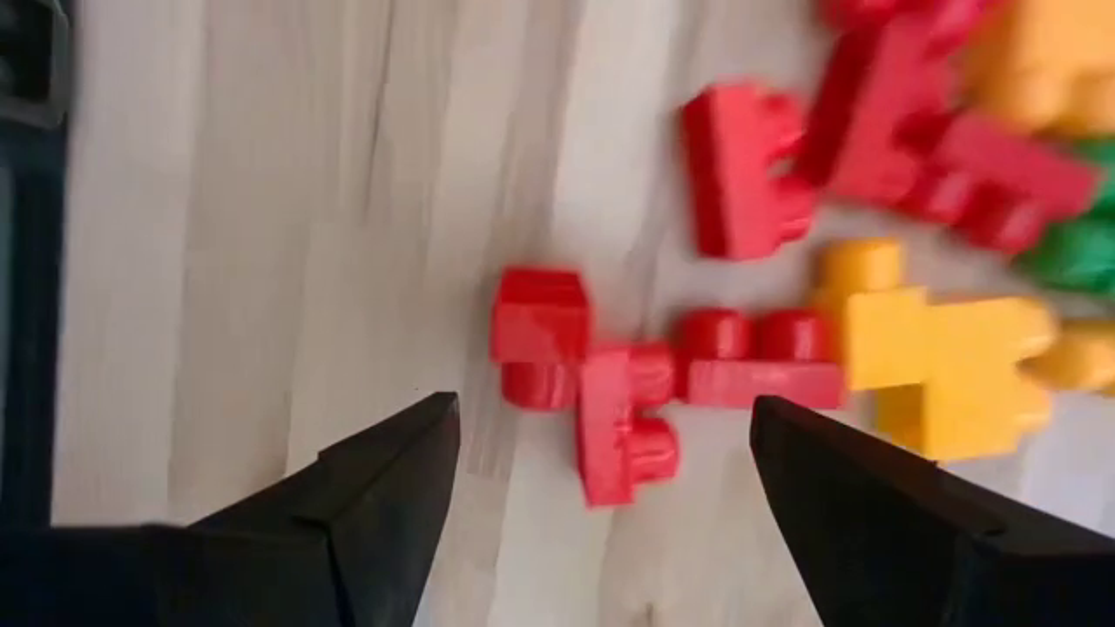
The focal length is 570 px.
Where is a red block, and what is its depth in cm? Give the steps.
Position in the image: (741, 121)
Endpoints: (739, 81), (761, 256)
Apparent size = sqrt((761 - 739)^2 + (256 - 81)^2) = 176 px
Physical size: about 6.2 cm
Depth = focal length * physical size / apparent size = 570 * 6.2 / 176 = 20.1 cm
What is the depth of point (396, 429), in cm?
8.5
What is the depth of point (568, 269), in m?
0.23
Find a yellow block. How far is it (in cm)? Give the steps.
Position in the image: (959, 417)
Endpoints: (961, 458), (970, 303)
Apparent size = sqrt((970 - 961)^2 + (458 - 303)^2) = 155 px
Physical size: about 6.4 cm
Depth = focal length * physical size / apparent size = 570 * 6.4 / 155 = 23.5 cm
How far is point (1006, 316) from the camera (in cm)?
22.2
